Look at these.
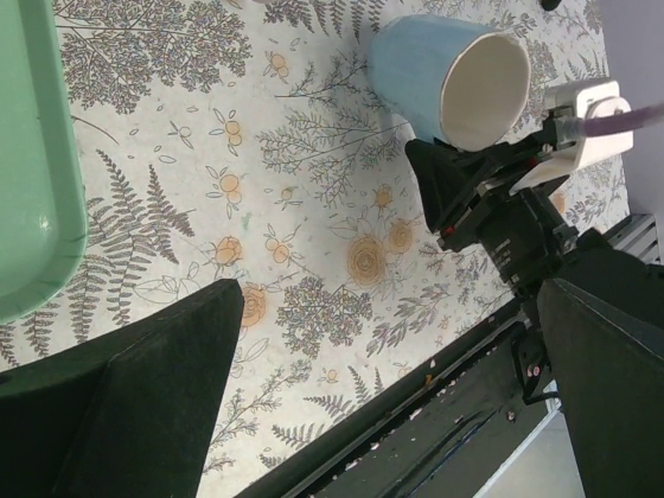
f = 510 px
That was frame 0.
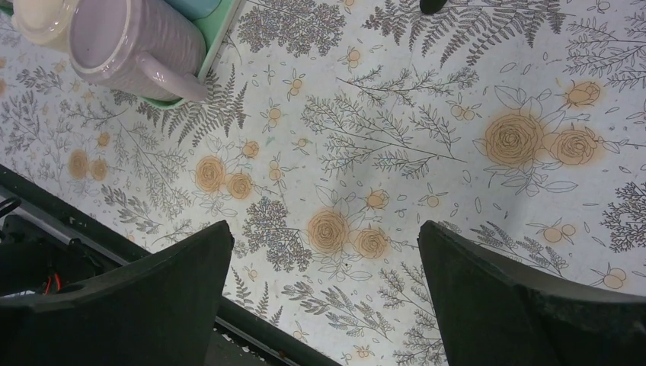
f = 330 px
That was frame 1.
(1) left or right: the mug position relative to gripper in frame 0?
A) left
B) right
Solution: B)
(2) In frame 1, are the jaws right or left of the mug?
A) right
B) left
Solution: A)
